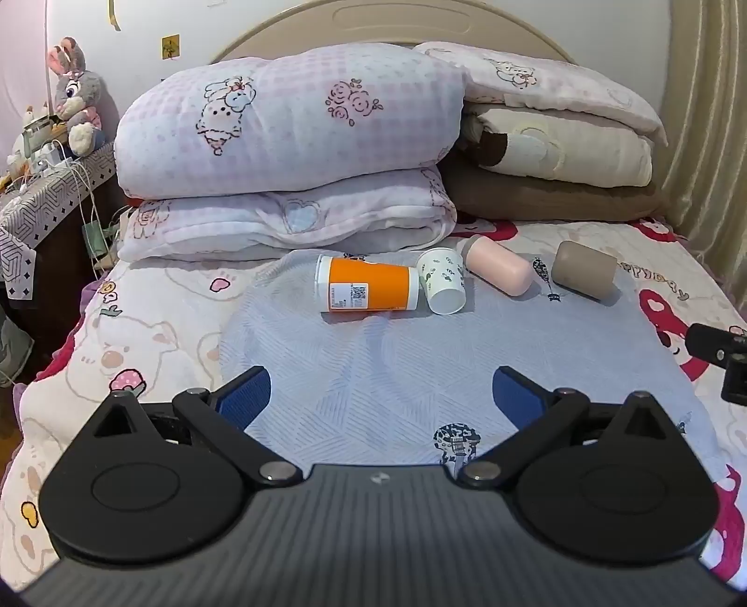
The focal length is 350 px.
Query: Sweeping a vertical line from the image's left edge toward its right, would it reach the orange cup near [348, 285] before the pink cup near [509, 272]?
Result: yes
Query: On a centred gripper, which side is a bumper pad against the pink cup near [509, 272] least needed, left or right?
Result: left
